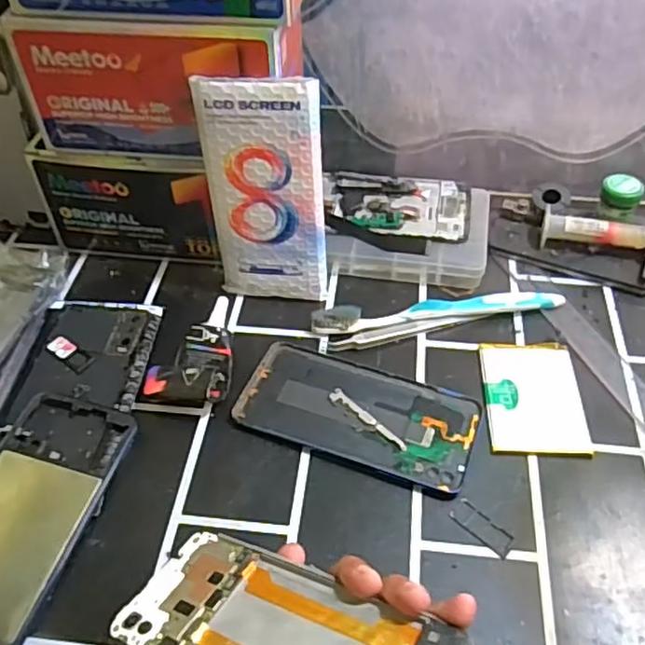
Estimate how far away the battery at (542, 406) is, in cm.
43.0
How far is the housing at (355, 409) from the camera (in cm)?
42.4
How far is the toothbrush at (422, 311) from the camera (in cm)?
48.0
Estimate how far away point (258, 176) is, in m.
0.44
